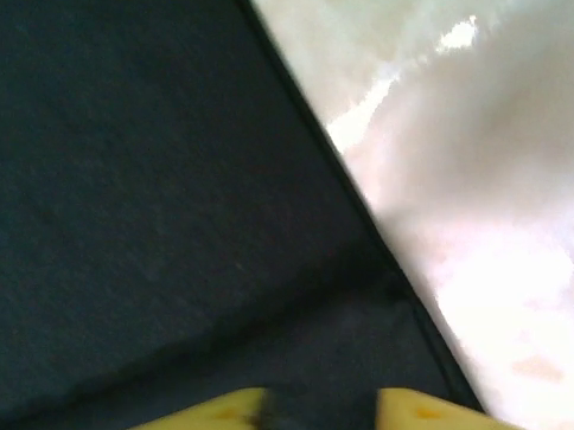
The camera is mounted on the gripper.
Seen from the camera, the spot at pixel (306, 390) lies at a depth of 6 inches.
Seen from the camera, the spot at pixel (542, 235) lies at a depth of 4 inches.
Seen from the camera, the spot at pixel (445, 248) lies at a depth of 5 inches.
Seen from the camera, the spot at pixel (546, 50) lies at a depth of 3 inches.
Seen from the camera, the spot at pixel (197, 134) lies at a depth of 5 inches.
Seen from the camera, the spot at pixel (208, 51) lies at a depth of 5 inches.
